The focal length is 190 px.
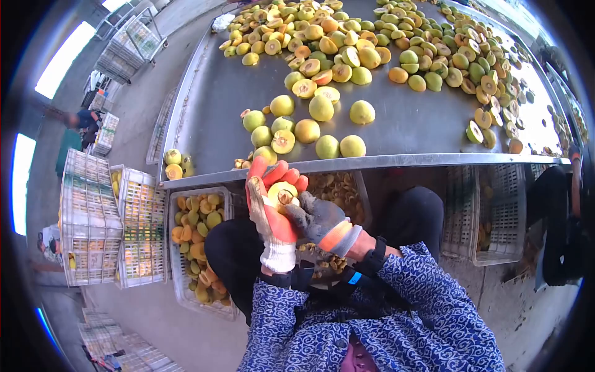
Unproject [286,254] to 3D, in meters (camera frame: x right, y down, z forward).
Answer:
(-0.032, 0.115, 0.334)

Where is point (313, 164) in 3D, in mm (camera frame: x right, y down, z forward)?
(20, -59, 413)

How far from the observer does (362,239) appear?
0.316 m

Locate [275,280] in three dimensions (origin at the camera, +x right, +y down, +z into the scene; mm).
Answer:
(-54, 162, 318)

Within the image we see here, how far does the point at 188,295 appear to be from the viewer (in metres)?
0.701

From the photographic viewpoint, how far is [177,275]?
0.672 m

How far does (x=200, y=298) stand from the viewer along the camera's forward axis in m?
0.638

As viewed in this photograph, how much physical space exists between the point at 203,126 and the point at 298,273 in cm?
55.0

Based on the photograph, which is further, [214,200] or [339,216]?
[214,200]

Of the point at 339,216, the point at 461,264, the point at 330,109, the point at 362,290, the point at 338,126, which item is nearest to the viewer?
the point at 339,216

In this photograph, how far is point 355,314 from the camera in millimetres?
324

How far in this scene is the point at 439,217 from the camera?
0.996ft

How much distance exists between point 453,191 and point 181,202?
1180mm

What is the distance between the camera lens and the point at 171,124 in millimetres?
555

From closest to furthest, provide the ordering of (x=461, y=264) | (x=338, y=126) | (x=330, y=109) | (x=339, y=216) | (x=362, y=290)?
1. (x=339, y=216)
2. (x=362, y=290)
3. (x=330, y=109)
4. (x=338, y=126)
5. (x=461, y=264)

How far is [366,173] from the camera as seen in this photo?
839 millimetres

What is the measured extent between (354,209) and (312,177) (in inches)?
7.90

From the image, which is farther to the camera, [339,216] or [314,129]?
[314,129]

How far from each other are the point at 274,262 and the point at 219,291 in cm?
52.2

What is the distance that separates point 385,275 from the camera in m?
0.292

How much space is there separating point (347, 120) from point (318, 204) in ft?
0.892

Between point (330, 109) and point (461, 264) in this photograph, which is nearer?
point (330, 109)

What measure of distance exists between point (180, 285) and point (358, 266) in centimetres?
82.1
